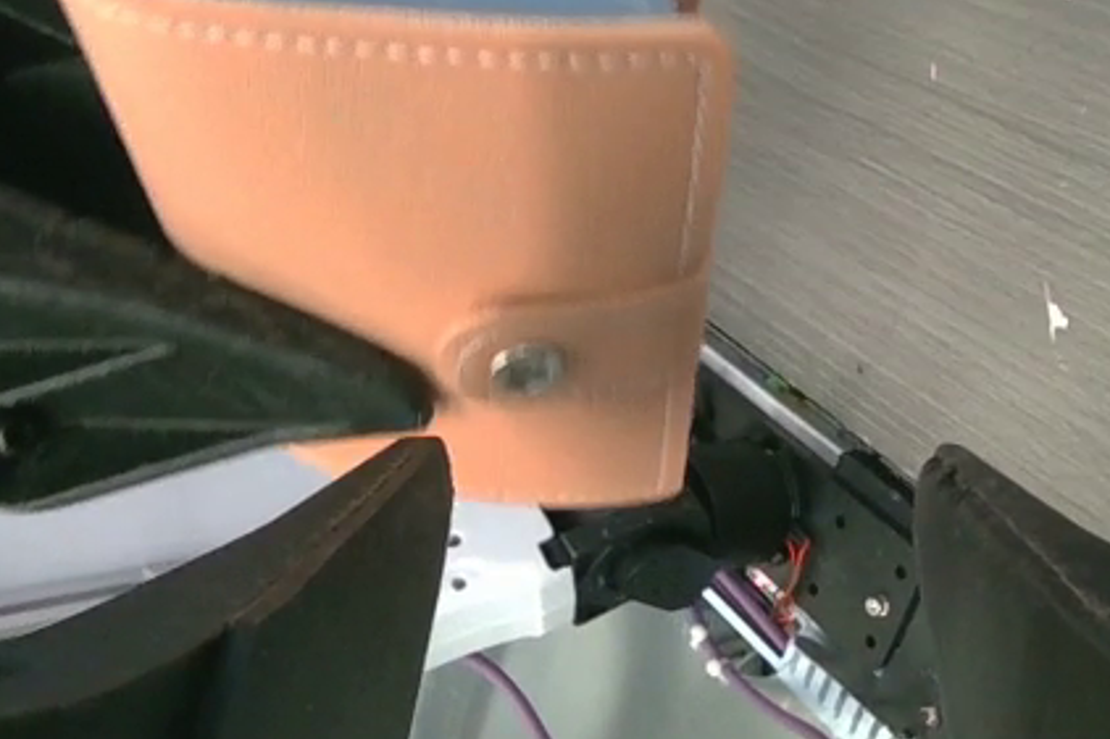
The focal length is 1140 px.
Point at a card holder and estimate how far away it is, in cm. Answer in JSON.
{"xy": [411, 64], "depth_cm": 11.0}
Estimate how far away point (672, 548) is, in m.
0.47
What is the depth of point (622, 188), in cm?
12.5
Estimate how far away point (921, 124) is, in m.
0.50
